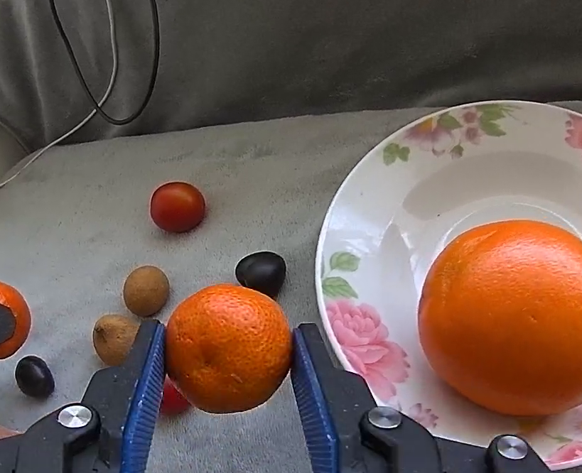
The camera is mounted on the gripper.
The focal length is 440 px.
1. At what distance from the camera does point <511, 184> appear? No need to be exact.
Around 20 cm.
2. camera to point <539, 53> longer than camera to point <263, 58>? Yes or no?
No.
3. I'd like the distance from the camera to point <482, 79>. No need to be exact.
Around 27 cm.
4. please estimate depth for point <106, 79>
No need to be exact.
Around 33 cm.
5. how far away is point <128, 386> from the camera in this shot
No need to be exact.
Around 9 cm.
6. From where this photo was taken, how far away is point <490, 185>? No need to be exact.
Around 21 cm.
